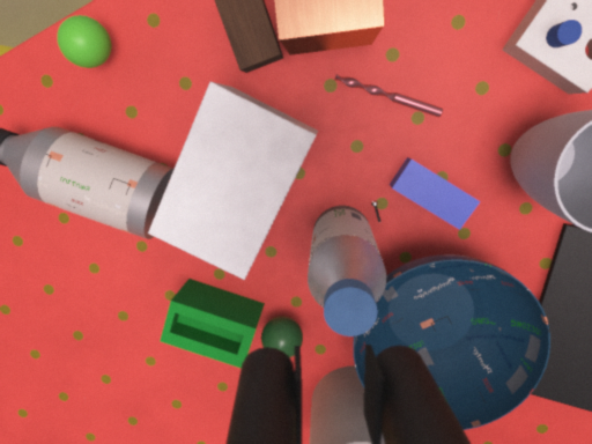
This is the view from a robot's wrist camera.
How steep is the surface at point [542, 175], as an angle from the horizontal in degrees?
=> 89
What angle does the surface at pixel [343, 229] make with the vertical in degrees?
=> 0
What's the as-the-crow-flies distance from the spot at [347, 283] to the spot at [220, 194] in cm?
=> 12.9
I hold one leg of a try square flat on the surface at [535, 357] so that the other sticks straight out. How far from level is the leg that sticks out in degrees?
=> 9
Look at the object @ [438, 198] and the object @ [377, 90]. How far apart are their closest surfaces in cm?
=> 3.9
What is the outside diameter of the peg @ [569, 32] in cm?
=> 1.7
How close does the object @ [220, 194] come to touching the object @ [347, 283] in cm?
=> 3.5
